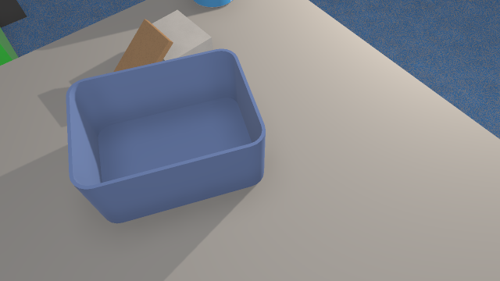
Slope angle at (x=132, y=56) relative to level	38°
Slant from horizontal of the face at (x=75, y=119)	90°
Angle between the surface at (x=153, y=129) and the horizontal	0°
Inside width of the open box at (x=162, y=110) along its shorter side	12.8 centimetres
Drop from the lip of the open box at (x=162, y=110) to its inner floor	8.2 centimetres
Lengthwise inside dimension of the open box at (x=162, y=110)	17.7 centimetres
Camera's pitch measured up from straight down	33°
